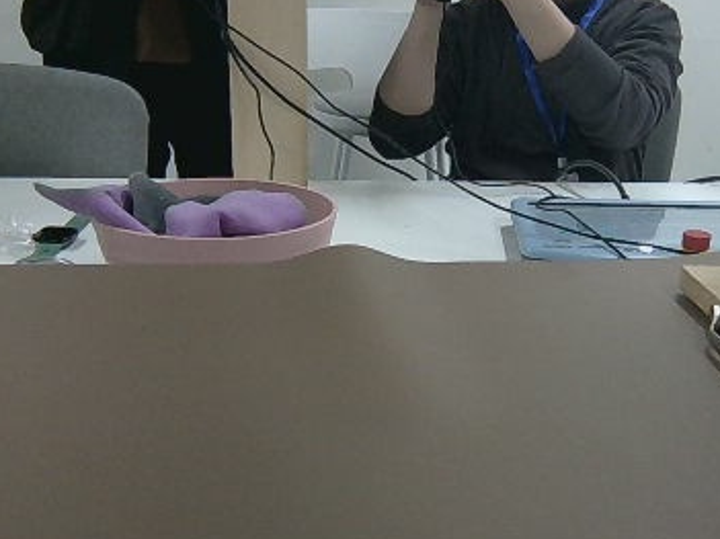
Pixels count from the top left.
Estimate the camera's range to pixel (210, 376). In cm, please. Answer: 47.7
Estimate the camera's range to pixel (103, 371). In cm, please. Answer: 48.2
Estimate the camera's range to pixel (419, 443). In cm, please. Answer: 41.2
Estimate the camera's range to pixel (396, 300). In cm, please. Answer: 58.0
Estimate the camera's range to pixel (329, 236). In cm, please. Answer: 79.7
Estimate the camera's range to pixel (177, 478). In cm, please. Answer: 38.6
